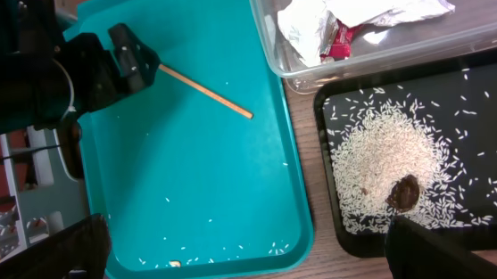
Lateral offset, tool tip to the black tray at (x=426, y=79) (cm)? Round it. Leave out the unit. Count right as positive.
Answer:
+20
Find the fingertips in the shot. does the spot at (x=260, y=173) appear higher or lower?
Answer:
higher
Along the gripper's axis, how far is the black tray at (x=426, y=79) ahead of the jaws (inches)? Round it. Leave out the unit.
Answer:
9
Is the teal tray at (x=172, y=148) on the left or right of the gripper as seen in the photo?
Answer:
left
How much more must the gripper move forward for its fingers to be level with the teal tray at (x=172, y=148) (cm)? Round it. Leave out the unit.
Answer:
27
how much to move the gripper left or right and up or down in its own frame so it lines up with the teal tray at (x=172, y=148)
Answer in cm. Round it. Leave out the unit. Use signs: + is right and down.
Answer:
[-10, +12]
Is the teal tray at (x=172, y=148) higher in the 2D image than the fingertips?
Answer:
yes
